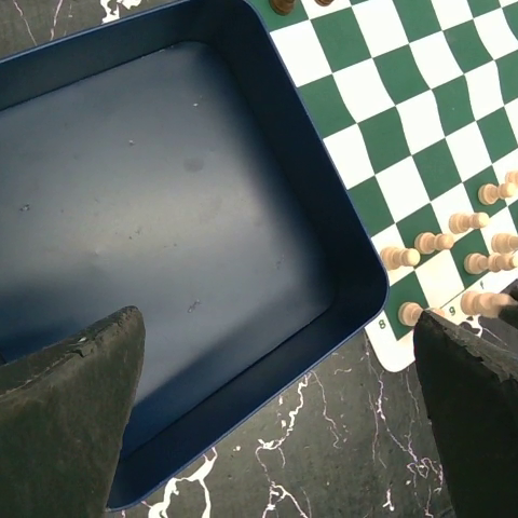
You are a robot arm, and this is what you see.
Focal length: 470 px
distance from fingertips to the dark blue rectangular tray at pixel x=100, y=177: 15.0 centimeters
